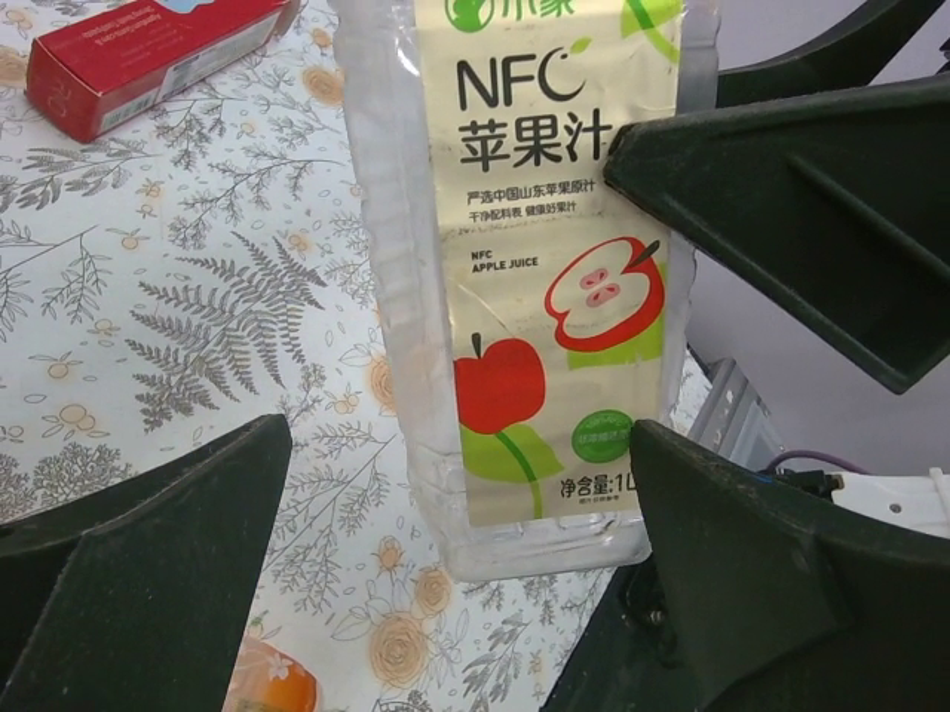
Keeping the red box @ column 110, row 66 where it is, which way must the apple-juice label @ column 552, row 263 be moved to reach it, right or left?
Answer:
left
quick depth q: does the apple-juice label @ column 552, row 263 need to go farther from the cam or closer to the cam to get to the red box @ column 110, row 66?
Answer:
farther
